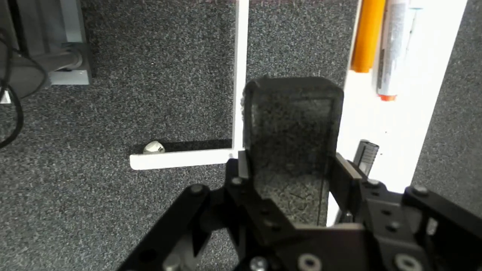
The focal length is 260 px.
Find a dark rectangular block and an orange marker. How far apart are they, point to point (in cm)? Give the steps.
Dark rectangular block: pixel (294, 117), depth ≈ 14.5 cm
Orange marker: pixel (367, 37), depth ≈ 21.7 cm
Difference in the image plane ≈ 10.6 cm
Depth difference = 21.7 - 14.5 = 7.2 cm
Total distance = √(difference in the image plane² + depth difference²) = √(10.6² + 7.2²) = 12.8 cm
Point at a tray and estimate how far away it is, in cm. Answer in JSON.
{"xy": [399, 150], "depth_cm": 26.6}
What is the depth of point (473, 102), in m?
1.39
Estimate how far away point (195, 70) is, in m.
0.95
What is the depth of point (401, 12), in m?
0.22
